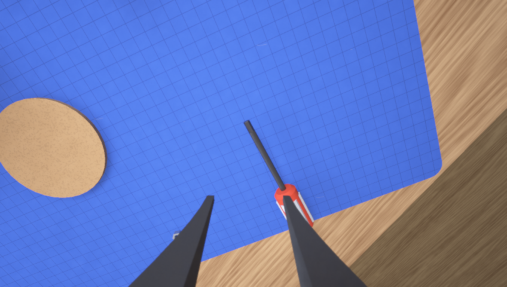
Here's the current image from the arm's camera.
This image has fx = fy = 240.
Input: Work out where to send the fingers, relative to themselves, to reach the coaster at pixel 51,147.
1) 6.9 inches left / 0.0 inches up / 3.5 inches forward 2) 6.9 inches right / 0.0 inches up / 3.5 inches forward
Output: 1
Input: Please tell me the depth of the screwdriver as seen from the camera.
1) 4.0 inches 2) 8.8 inches 3) 6.0 inches 4) 2.7 inches
Output: 2
Input: If we only count the gripper's forward direction, how far is the spot at pixel 469,95 from the fingertips?
1) 3.9 inches 2) 1.9 inches
Output: 1
Input: What forward advance puts the fingertips level with the spot at pixel 265,98?
1) 3.7 inches 2) 6.0 inches 3) 2.3 inches
Output: 1
